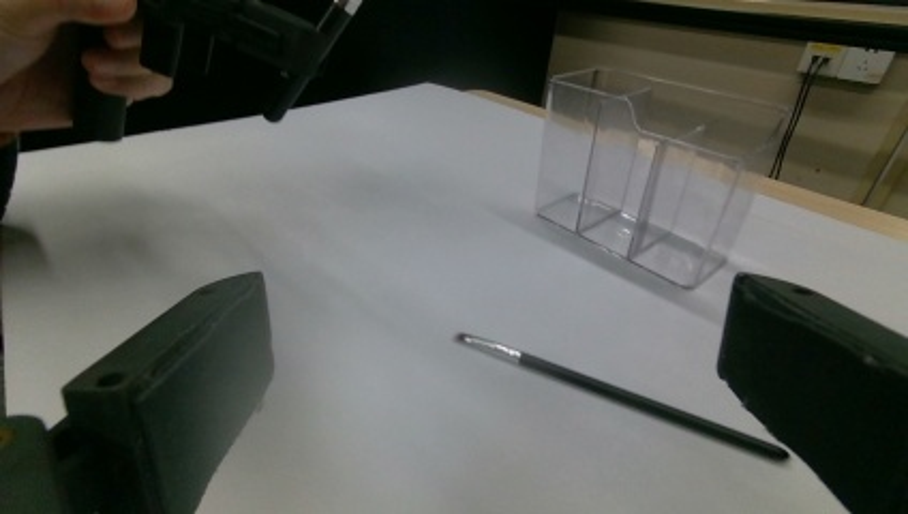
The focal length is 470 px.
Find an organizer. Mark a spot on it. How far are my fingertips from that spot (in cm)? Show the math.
Where the fingertips would meet: pixel (489, 283), depth ~ 11.2 cm
Organizer: pixel (656, 144), depth ~ 25.9 cm
Ahead = object depth - fingertip depth = 25.9 - 11.2 = 14.7 cm
Right of the fingertips ~ 10.5 cm
Down from the fingertips ~ -6.9 cm
Total distance = sqrt(ahead**2 + right**2 + down**2) = sqrt(14.7**2 + 10.5**2 + (-6.9)**2) = 19.3 cm
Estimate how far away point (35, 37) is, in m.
0.221
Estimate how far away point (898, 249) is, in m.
0.321
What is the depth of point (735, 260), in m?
0.308
